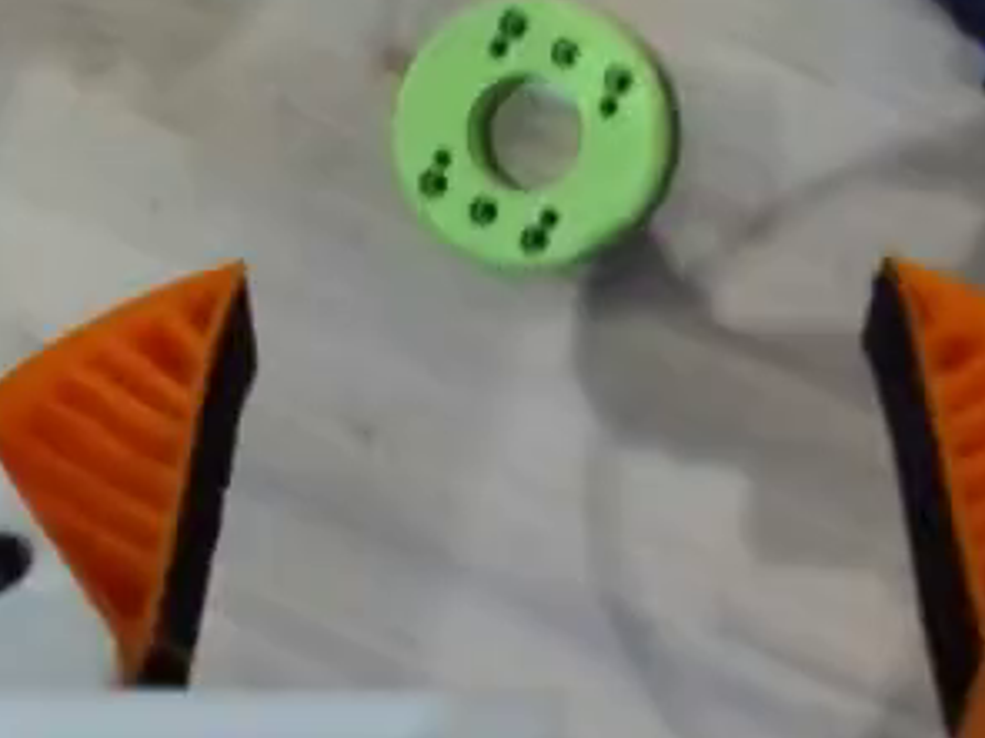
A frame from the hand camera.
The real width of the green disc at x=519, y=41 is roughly 87 mm.
